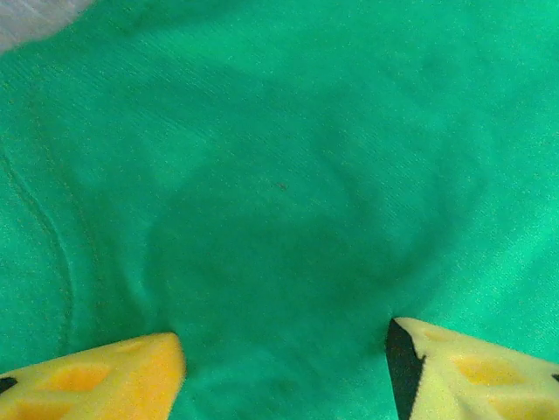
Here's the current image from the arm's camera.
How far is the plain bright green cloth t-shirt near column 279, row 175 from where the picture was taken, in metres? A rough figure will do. 0.09 metres.
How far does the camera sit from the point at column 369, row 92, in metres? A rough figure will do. 0.09 metres.
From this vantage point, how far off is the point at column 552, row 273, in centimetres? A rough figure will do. 11 centimetres.
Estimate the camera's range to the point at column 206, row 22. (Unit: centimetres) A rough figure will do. 8 centimetres.
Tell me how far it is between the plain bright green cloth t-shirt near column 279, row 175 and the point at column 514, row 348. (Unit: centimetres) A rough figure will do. 10 centimetres.
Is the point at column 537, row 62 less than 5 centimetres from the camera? No.
